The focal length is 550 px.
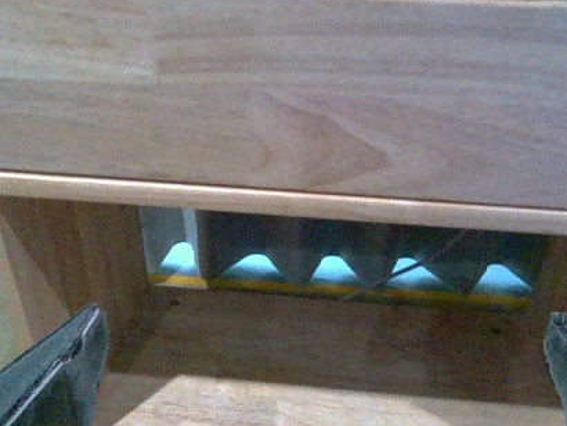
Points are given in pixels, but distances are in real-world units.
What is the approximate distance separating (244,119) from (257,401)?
0.421m

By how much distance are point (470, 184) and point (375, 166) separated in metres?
0.065

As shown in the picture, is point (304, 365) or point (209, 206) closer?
point (209, 206)

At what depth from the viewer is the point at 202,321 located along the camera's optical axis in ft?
2.645

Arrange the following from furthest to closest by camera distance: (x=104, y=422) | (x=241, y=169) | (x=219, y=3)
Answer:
(x=104, y=422), (x=241, y=169), (x=219, y=3)

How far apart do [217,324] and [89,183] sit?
1.464 feet

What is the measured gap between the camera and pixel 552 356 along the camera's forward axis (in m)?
0.102

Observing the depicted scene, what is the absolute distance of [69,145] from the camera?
1.261 feet

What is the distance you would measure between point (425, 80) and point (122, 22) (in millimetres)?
186

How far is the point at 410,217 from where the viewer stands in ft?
1.278

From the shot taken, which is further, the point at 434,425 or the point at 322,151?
the point at 434,425

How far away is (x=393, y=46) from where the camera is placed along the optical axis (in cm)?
32.5

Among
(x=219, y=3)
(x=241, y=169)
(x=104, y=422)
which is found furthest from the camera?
(x=104, y=422)

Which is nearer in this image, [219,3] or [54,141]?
[219,3]

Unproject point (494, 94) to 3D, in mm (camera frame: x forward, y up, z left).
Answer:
(336, 72, -128)

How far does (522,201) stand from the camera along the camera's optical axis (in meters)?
0.376

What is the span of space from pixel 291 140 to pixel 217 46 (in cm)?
7.7

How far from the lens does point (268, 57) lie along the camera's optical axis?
33.5 cm

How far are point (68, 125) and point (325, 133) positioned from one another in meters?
0.176

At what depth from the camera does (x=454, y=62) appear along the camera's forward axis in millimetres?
328

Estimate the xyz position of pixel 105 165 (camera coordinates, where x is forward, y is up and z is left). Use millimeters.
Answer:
(390, 34, 126)

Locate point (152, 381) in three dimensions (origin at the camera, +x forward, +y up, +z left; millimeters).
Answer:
(693, -212, 165)

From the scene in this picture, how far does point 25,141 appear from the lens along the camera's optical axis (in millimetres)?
386
